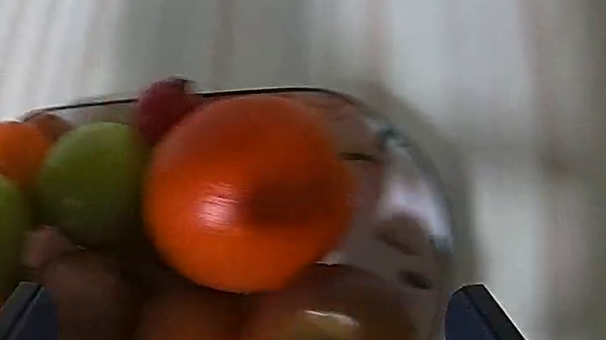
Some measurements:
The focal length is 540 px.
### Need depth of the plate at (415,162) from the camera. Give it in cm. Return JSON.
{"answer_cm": 21.0}

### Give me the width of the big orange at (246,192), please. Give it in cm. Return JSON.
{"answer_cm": 8.1}

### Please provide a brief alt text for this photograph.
Assorted fruit in a shiny dish

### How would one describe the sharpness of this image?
Noticeably blurred

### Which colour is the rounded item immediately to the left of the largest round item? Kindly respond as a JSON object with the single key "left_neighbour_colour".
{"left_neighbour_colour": "green"}

